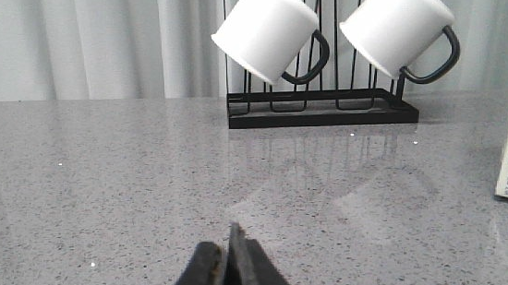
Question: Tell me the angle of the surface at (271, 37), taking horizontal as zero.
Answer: Roughly 86 degrees.

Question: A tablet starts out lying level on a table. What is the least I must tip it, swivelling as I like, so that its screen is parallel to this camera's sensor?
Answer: Roughly 71 degrees.

